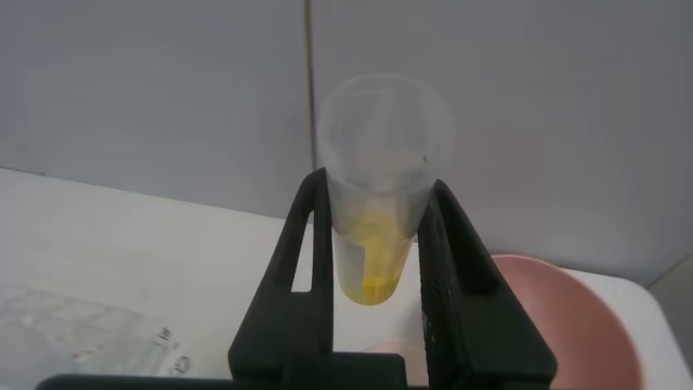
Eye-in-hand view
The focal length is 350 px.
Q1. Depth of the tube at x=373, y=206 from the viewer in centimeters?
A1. 10.6 cm.

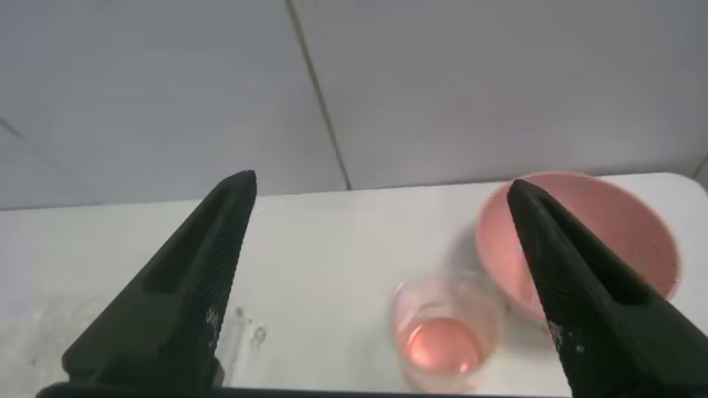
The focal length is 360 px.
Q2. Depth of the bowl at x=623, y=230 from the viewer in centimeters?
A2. 32.6 cm.

